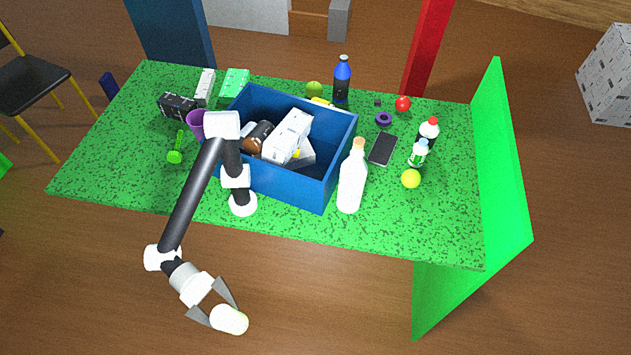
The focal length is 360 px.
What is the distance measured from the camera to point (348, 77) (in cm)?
133.3

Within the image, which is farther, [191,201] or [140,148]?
[140,148]

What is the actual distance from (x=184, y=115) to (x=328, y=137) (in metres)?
0.53

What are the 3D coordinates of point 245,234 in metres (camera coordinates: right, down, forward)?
(-0.410, 0.336, 2.096)

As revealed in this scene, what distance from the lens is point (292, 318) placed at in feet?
6.00

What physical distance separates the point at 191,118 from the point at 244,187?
0.39 metres

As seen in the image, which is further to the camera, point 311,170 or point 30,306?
point 30,306

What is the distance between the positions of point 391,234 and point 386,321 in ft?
3.08

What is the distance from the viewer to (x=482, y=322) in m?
1.83

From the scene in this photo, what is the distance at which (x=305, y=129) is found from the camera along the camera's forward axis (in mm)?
1139

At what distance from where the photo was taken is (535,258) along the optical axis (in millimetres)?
2047

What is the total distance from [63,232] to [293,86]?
5.437 feet

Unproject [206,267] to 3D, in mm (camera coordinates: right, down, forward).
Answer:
(-600, 496, 1977)

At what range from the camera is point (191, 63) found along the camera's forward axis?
2.50 m

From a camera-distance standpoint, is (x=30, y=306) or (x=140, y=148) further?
(x=30, y=306)

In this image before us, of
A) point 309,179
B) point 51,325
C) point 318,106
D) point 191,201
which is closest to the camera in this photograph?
point 191,201

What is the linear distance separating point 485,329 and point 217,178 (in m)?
1.54

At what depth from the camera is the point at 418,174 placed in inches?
45.50

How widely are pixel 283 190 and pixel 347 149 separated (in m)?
0.25

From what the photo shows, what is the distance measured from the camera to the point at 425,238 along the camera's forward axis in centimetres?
108.4

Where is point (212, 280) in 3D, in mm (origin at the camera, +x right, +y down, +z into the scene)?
(-253, 253, 880)

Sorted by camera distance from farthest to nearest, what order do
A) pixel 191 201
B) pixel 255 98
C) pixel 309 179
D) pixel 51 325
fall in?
pixel 51 325, pixel 255 98, pixel 309 179, pixel 191 201

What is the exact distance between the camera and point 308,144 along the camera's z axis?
1224 millimetres
